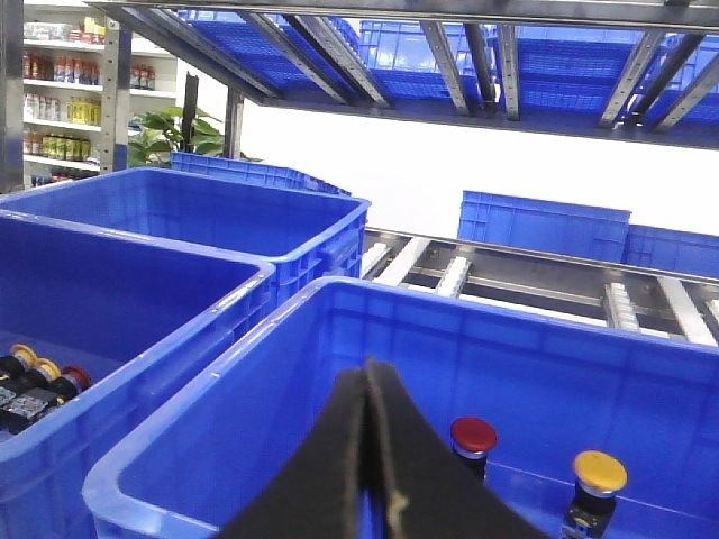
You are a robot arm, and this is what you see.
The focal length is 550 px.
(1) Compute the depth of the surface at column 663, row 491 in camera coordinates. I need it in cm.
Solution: 46.3cm
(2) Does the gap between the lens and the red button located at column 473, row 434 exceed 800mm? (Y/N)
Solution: N
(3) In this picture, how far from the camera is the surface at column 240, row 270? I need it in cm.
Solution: 52.8cm
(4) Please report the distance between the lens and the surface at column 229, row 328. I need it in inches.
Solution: 17.8in
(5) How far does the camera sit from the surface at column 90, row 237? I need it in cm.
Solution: 57.6cm
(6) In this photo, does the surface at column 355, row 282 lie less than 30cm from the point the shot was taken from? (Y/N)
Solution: N
